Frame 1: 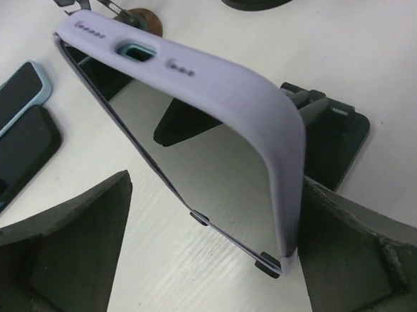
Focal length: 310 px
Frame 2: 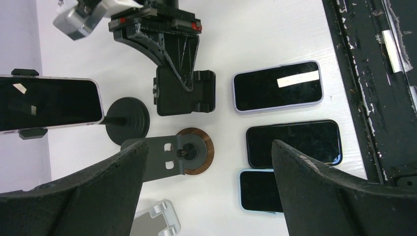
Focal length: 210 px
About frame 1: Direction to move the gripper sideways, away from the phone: right.
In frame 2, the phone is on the right.
